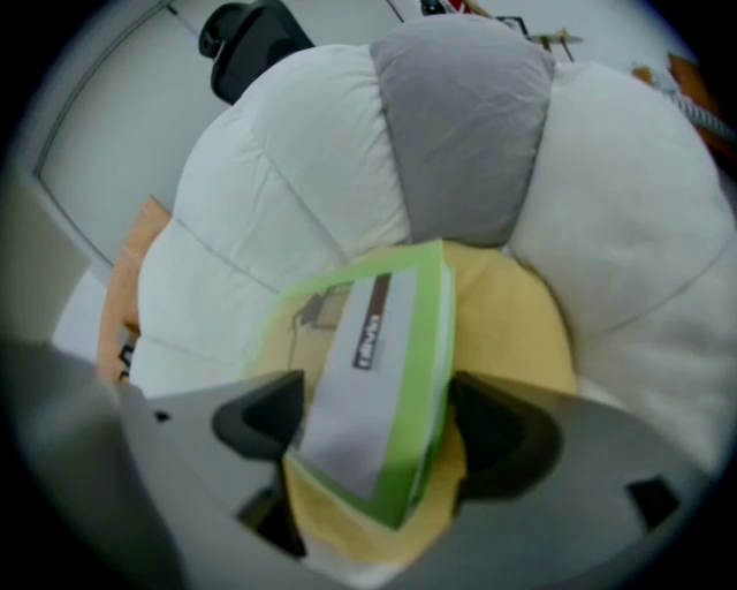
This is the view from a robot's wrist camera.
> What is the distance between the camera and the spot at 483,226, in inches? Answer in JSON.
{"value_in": 7.0}
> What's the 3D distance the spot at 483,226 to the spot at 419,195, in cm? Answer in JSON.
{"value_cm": 8.5}
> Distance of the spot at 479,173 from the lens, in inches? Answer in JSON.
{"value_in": 5.6}
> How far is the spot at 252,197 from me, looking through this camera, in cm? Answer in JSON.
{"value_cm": 19.3}
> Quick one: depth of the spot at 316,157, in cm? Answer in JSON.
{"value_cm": 17.7}
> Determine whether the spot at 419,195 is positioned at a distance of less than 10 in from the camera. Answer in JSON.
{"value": true}
